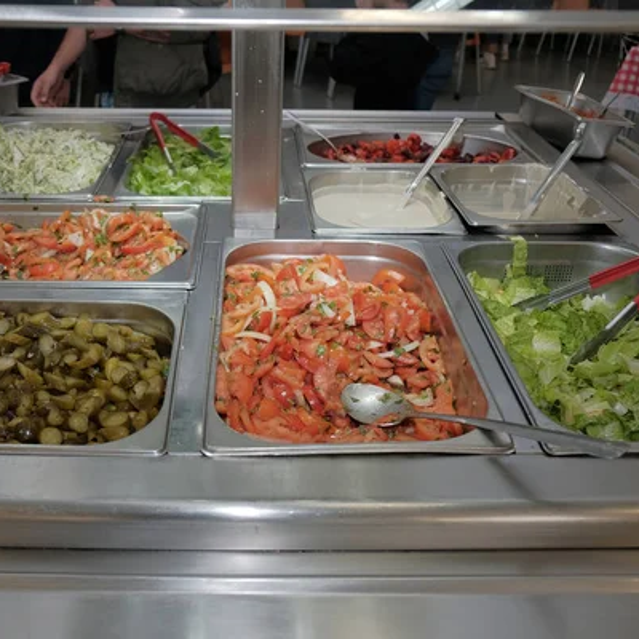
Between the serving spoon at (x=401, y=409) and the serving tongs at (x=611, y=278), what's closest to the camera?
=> serving spoon
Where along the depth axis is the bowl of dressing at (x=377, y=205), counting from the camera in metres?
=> 1.58
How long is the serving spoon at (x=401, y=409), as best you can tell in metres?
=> 0.33
